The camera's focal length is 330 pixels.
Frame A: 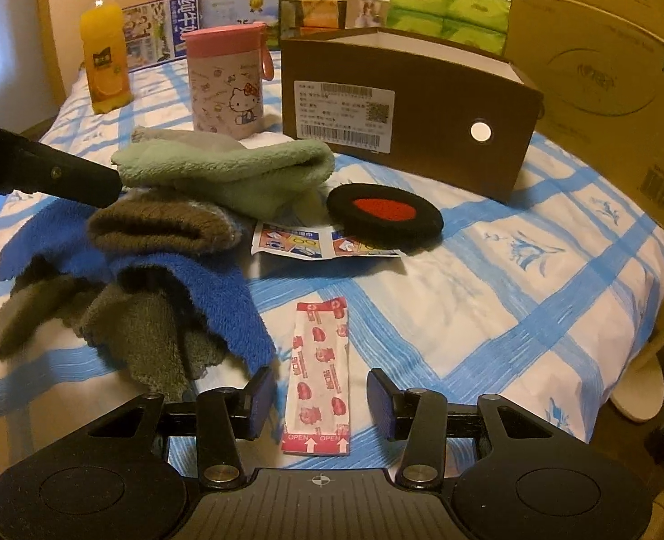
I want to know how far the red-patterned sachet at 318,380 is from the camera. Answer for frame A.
16.1 centimeters
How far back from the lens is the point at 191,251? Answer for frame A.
15.8 centimeters
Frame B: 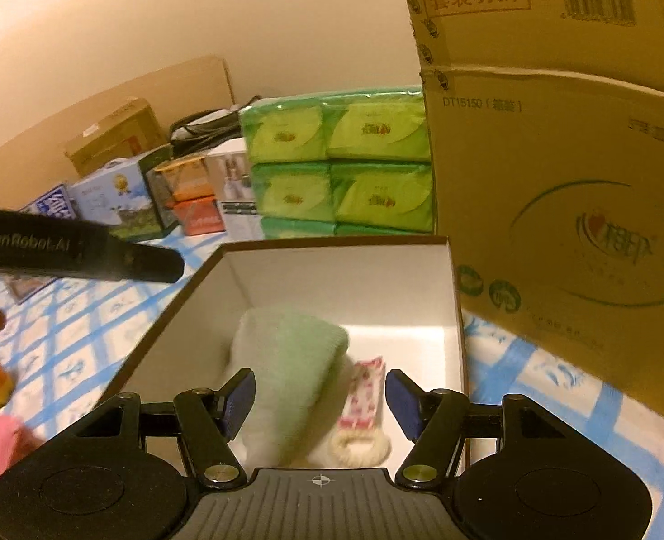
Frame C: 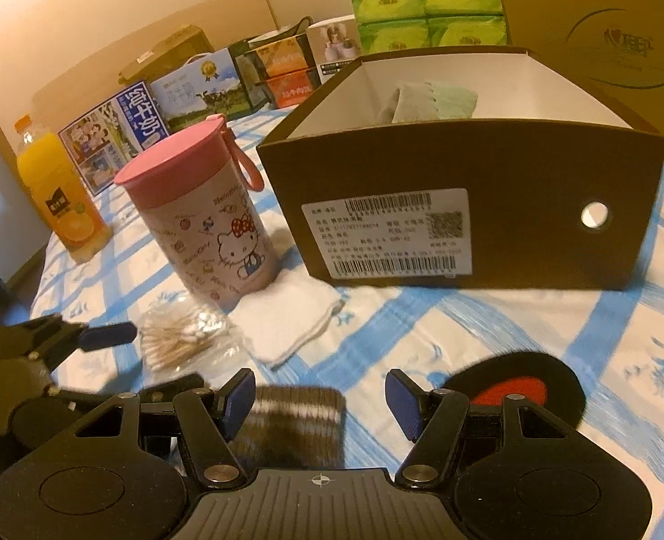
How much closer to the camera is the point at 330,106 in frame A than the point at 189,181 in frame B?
33.7 centimeters
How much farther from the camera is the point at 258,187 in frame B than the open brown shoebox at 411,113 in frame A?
20.0 centimeters
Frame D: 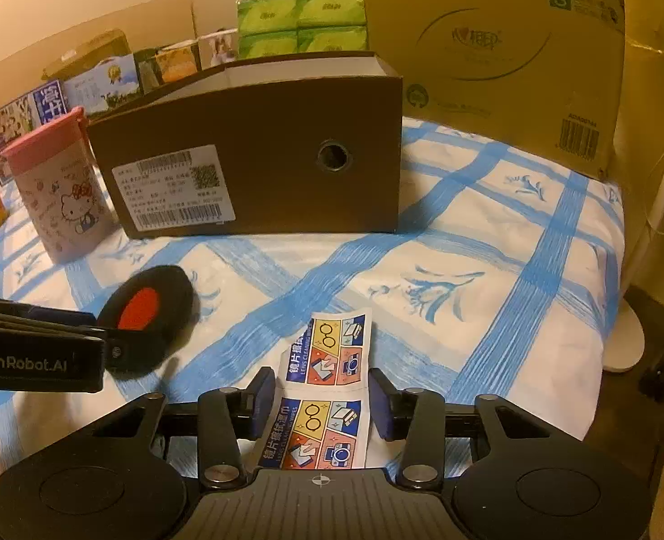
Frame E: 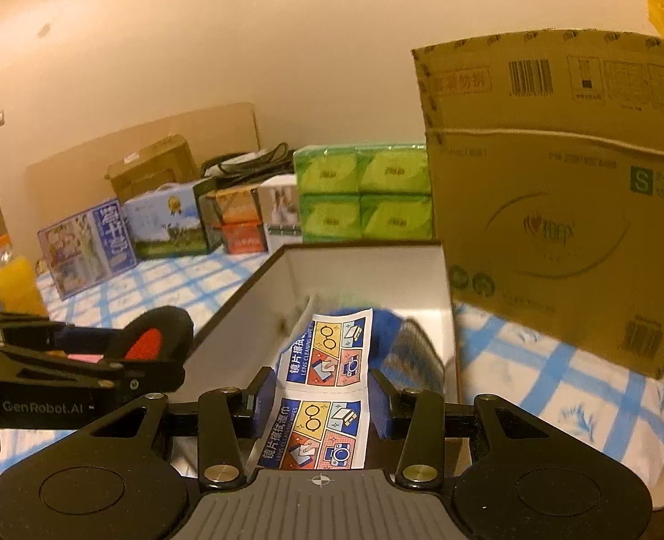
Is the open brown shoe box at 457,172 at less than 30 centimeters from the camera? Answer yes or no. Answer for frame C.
yes
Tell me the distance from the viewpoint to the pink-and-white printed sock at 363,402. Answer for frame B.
28.6 centimeters
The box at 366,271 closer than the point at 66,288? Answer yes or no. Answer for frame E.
yes
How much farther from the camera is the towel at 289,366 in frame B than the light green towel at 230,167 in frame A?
8.8 centimeters
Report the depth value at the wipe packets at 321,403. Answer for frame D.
13.5 centimeters
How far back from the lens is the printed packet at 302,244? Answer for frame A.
22.6 centimeters
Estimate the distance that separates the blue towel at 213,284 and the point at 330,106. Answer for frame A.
23.0 centimeters
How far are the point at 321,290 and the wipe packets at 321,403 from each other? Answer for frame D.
8.9 centimeters
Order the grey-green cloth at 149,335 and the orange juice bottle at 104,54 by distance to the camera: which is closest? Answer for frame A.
the grey-green cloth
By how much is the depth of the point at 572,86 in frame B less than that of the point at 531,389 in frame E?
15.3 centimeters
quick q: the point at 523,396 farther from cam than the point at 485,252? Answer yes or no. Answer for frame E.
no
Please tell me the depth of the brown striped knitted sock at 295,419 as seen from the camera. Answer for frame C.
16.8 centimeters
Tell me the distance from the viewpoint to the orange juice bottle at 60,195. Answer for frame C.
39.0 centimeters
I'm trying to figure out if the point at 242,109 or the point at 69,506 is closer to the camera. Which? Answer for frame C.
the point at 69,506
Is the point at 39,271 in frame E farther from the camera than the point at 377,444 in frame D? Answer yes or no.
yes
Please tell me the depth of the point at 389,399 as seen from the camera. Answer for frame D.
9.5 centimeters
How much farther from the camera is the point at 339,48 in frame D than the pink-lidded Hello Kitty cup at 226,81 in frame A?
20.6 centimeters
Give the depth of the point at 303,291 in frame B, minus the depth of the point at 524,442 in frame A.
31.6 centimeters
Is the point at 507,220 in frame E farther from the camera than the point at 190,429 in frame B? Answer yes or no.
yes
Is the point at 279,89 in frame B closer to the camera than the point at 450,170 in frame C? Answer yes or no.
no
